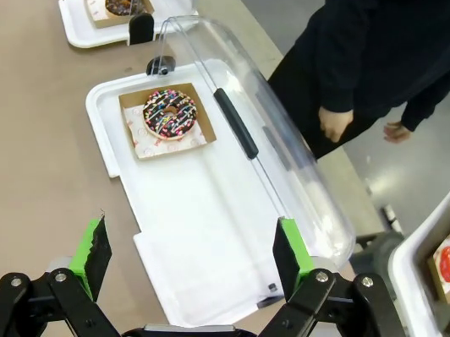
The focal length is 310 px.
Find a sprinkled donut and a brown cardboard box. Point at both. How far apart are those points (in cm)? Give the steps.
Sprinkled donut: pixel (170, 112), depth ~ 53.8 cm
Brown cardboard box: pixel (132, 100), depth ~ 54.1 cm
Difference across the image ~ 7.2 cm
Depth difference = 54.1 - 53.8 = 0.3 cm
Distance = sqrt(difference across the image**2 + depth difference**2) = sqrt(7.2**2 + 0.3**2) = 7.2 cm
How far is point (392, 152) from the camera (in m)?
1.858
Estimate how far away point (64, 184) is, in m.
0.471
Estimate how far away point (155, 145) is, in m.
0.512
